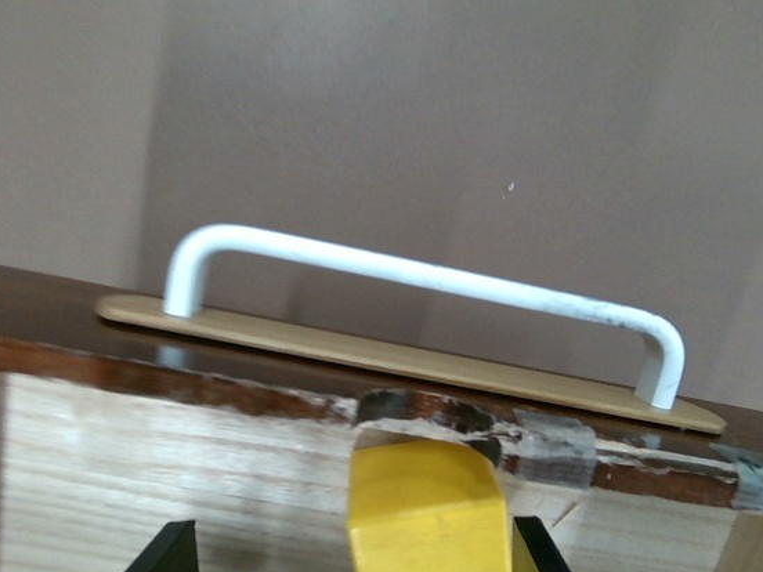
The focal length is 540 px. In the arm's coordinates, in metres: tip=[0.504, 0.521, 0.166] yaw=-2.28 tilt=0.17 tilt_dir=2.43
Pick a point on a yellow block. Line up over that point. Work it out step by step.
Yellow block: pixel (430, 540)
Going straight down, the gripper lands at: (356, 528)
Error right in the picture ≈ 0.022 m
Error up in the picture ≈ 0.004 m
Picture right, in the arm's axes = (cos(yaw), sin(yaw)) = (cos(-2.28), sin(-2.28)) = (-0.651, -0.759)
Picture up, in the arm's axes = (-sin(yaw), cos(yaw)) = (0.759, -0.651)
Move = error right * picture right + error up * picture up = 0.022 * (-0.651, -0.759) + 0.004 * (0.759, -0.651) = (-0.011, -0.019) m
Target = tip + move = (0.504, 0.521) + (-0.011, -0.019) = (0.493, 0.502) m
Distance to move = sqrt((-0.011)^2 + (-0.019)^2) = 0.022 m
Lined up before the move (within 0.02 m)? 0.022 >= 0.02, so no
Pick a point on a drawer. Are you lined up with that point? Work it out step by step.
Drawer: pixel (155, 458)
Going straight down, the gripper lands at: (356, 528)
Error right in the picture ≈ -0.078 m
Error up in the picture ≈ 0.002 m
Picture right, in the arm's axes = (cos(yaw), sin(yaw)) = (cos(-2.28), sin(-2.28)) = (-0.651, -0.759)
Picture up, in the arm's axes = (-sin(yaw), cos(yaw)) = (0.759, -0.651)
Move = error right * picture right + error up * picture up = -0.078 * (-0.651, -0.759) + 0.002 * (0.759, -0.651) = (0.052, 0.058) m
Target = tip + move = (0.504, 0.521) + (0.052, 0.058) = (0.556, 0.579) m
Distance to move = sqrt(0.052^2 + 0.058^2) = 0.078 m
Lined up (within 0.02 m)? 0.078 >= 0.02, so no
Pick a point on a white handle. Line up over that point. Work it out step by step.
White handle: pixel (416, 270)
Going straight down, the gripper lands at: (356, 528)
Error right in the picture ≈ 0.019 m
Error up in the picture ≈ 0.076 m
Picture right, in the arm's axes = (cos(yaw), sin(yaw)) = (cos(-2.28), sin(-2.28)) = (-0.651, -0.759)
Picture up, in the arm's axes = (-sin(yaw), cos(yaw)) = (0.759, -0.651)
Move = error right * picture right + error up * picture up = 0.019 * (-0.651, -0.759) + 0.076 * (0.759, -0.651) = (0.045, -0.064) m
Target = tip + move = (0.504, 0.521) + (0.045, -0.064) = (0.549, 0.457) m
Distance to move = sqrt(0.045^2 + (-0.064)^2) = 0.078 m
Lined up before the move (within 0.02 m)? 0.078 >= 0.02, so no
